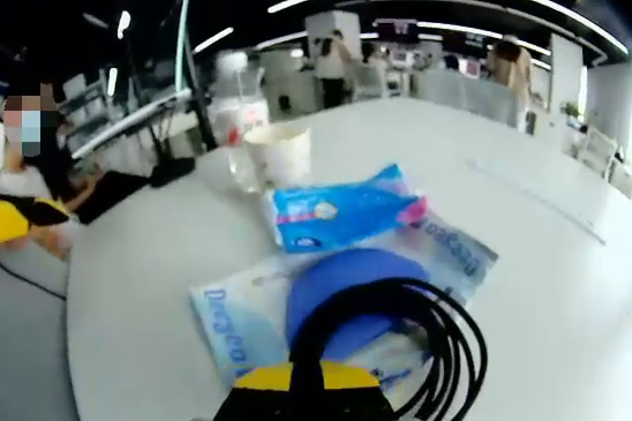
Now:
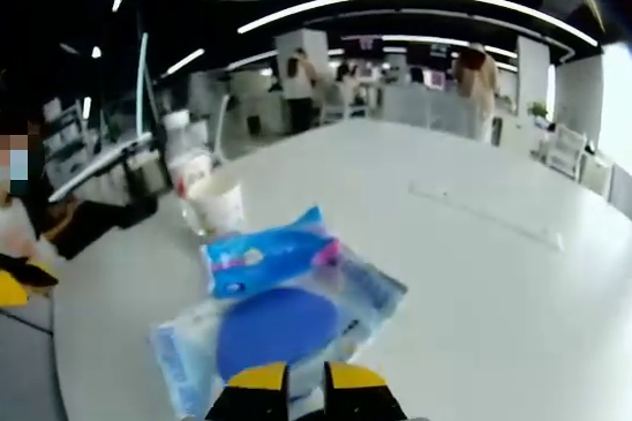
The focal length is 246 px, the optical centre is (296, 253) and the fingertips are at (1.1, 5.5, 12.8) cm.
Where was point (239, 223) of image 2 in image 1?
[304, 177]
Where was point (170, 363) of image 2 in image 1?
[219, 330]
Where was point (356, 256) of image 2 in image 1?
[441, 220]
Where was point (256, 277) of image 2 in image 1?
[330, 233]
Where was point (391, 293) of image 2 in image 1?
[482, 260]
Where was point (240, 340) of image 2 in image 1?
[315, 303]
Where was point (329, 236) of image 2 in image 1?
[413, 195]
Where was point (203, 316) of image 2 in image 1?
[265, 277]
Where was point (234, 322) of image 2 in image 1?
[307, 283]
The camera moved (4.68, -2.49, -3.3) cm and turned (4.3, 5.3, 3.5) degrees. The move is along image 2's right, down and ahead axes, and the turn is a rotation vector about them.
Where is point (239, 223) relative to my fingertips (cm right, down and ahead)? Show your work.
Match in image 1: (304, 177)
Lens distortion: small
Corrected for the turn = (304, 177) rotated by (-4.3, -5.3, -3.5) degrees = (277, 197)
Shift in x = 277 - 239 = 38 px
Pixels from centre = 277 - 296 = -19 px
Depth = (focal length * move right - pixels from centre * move ahead) / shift = (246 * 4.68 - (-19) * (-3.3)) / 38 = (1151.28 - 62.7) / 38 = 1088.58 / 38 = 28.6 cm
Right of the camera: about -6.9 cm
Down from the camera: about -3.6 cm
From the fingertips = (right, down, depth) - fingertips = (-6.9, -3.6, 28.6) - (1.1, 5.5, 12.8) = (-8.0, -9.1, 15.8) cm
Between the fingers? no
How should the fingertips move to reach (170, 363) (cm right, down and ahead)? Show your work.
Match in image 1: (219, 330)
Lens distortion: too large to triangulate
Depth by eye: about 16.0 cm
Right of the camera: about -10.0 cm
Down from the camera: about 8.7 cm
From the fingertips = (right, down, depth) - fingertips = (-10.0, 8.7, 16.0) - (1.1, 5.5, 12.8) = (-11.1, 3.2, 3.2) cm
Between the fingers? no
